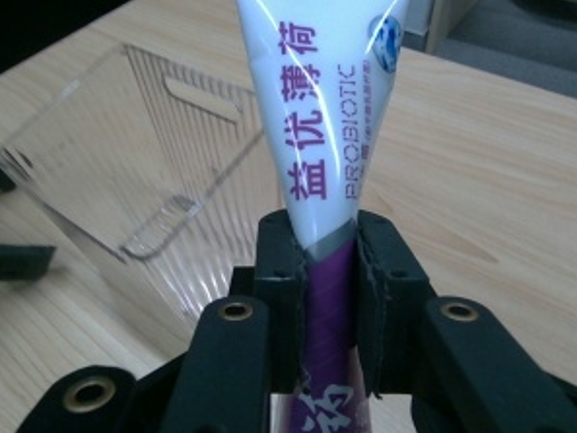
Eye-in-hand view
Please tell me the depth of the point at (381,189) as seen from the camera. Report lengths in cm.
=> roughly 30.7cm
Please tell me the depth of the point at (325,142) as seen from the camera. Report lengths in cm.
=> roughly 8.3cm
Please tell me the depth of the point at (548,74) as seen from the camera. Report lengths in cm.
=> roughly 131.7cm
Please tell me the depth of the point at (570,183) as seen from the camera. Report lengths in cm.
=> roughly 29.8cm
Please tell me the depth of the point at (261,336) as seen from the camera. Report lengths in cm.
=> roughly 6.4cm
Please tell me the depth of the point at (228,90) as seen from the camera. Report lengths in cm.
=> roughly 20.7cm
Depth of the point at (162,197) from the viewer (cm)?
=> roughly 29.6cm
